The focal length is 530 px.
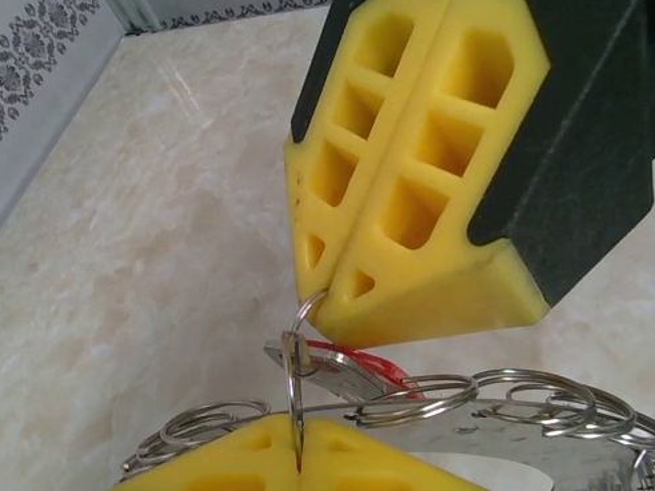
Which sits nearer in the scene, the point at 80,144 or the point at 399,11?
the point at 399,11

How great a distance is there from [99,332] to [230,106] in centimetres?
26.9

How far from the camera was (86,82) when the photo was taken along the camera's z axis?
27.22 inches

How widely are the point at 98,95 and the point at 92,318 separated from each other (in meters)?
0.343

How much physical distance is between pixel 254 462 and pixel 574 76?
2.63 inches

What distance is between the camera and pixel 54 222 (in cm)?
53.1

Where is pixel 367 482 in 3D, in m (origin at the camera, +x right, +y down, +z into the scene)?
(0.005, 0.032, 0.072)

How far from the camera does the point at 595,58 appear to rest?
2.64 inches

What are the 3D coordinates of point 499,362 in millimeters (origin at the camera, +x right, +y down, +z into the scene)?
(104, 71, 321)

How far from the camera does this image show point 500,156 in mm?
74

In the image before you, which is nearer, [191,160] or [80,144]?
[191,160]

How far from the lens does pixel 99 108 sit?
63.1 cm

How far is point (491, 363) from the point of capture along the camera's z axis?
323 mm

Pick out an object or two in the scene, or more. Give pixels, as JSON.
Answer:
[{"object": "keys", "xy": [374, 367]}]

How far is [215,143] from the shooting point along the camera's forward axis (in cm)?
52.4

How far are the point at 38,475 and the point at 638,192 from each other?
0.420 m

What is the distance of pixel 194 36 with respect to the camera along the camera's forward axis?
66.0 centimetres

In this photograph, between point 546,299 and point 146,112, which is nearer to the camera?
point 546,299
